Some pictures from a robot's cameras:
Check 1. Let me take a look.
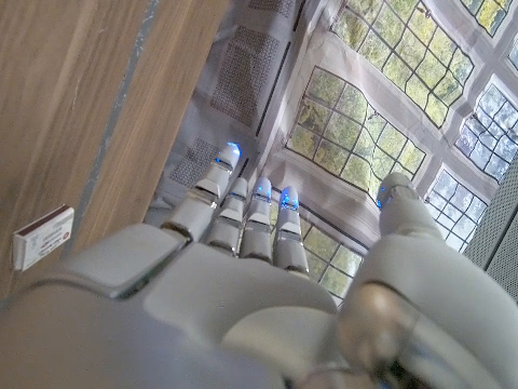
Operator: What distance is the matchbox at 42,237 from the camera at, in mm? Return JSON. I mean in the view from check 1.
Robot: {"answer_mm": 239}
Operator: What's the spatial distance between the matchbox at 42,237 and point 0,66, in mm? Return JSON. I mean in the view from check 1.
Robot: {"answer_mm": 139}
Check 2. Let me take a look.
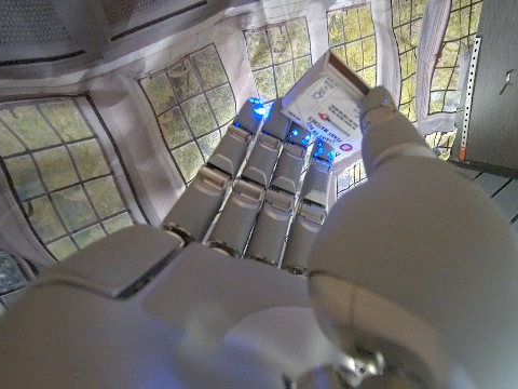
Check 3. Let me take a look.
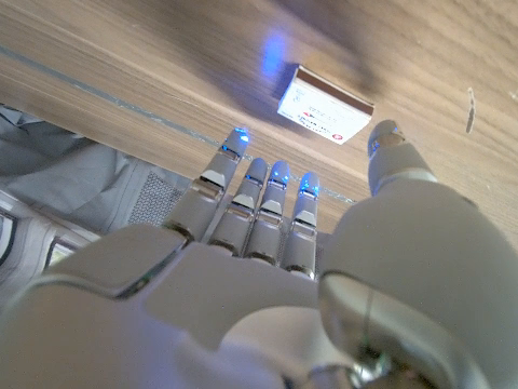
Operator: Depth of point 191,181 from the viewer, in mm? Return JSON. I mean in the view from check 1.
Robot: {"answer_mm": 572}
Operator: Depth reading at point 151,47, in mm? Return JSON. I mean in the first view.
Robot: {"answer_mm": 311}
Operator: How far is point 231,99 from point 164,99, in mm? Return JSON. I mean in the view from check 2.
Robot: {"answer_mm": 134}
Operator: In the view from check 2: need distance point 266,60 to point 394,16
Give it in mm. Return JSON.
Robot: {"answer_mm": 463}
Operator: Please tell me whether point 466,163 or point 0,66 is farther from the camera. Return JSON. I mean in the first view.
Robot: {"answer": "point 466,163"}
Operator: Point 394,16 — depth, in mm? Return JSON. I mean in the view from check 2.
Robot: {"answer_mm": 689}
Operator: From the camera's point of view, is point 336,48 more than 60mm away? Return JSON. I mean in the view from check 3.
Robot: {"answer": true}
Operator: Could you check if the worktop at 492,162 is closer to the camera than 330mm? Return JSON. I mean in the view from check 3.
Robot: {"answer": true}
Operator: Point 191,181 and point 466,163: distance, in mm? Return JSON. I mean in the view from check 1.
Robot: {"answer_mm": 706}
